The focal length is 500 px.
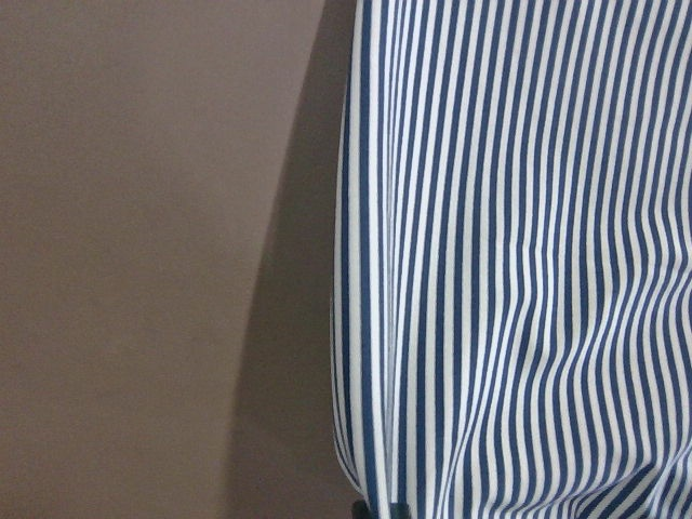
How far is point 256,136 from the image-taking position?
0.190m

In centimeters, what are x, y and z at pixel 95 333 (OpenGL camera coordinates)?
(-9.2, -2.6, -18.3)

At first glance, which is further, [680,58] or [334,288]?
[680,58]

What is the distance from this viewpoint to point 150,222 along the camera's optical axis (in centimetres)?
18.5

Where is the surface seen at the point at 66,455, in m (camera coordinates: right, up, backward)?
(-0.103, -0.071, -0.184)

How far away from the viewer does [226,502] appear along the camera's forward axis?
193mm

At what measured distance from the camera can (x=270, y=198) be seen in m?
0.191

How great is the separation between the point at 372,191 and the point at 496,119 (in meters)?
0.085

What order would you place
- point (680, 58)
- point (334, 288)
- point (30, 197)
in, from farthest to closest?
point (680, 58) > point (30, 197) > point (334, 288)

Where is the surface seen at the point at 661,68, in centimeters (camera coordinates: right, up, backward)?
(13.6, 8.4, -21.6)

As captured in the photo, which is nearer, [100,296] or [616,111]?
[100,296]

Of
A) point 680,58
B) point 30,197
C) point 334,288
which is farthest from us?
point 680,58

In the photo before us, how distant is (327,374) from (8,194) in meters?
0.133

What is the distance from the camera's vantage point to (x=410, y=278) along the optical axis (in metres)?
0.199

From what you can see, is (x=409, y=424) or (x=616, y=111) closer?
(x=409, y=424)

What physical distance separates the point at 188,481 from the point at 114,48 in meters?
0.163

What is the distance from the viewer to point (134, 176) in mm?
184

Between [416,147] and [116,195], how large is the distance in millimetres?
114

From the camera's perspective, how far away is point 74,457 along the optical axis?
18.4cm

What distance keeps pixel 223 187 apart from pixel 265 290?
4.2 cm

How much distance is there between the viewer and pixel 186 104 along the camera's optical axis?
0.185m

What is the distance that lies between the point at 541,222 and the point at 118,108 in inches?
6.73

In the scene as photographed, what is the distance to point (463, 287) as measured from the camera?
0.202m
